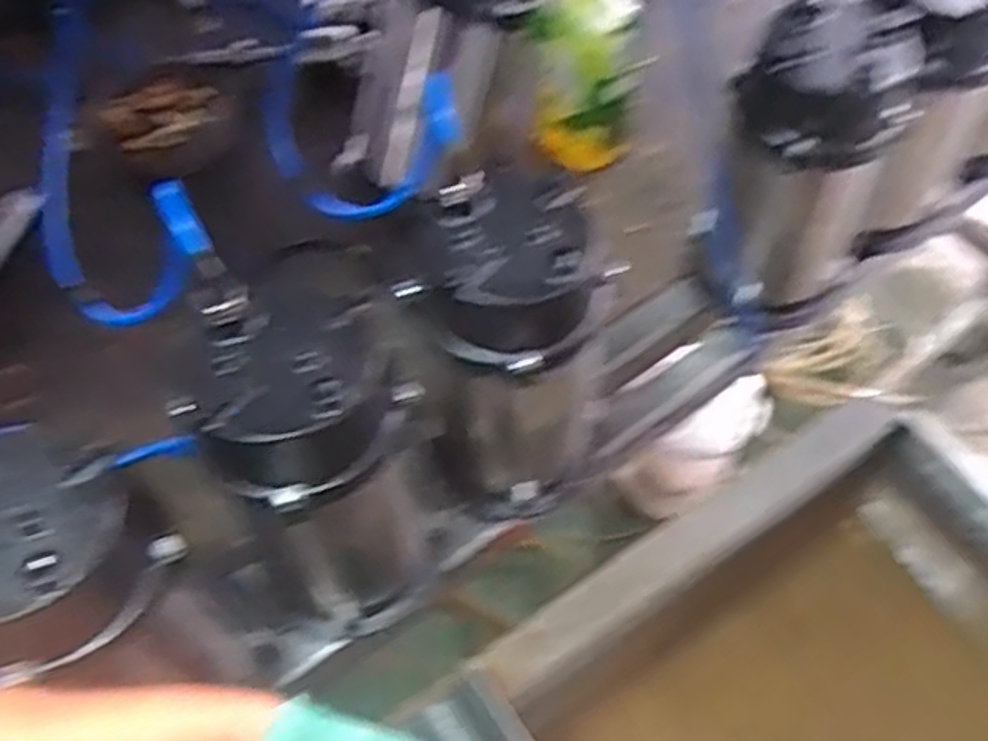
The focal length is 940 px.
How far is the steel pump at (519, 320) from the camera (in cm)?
67.6
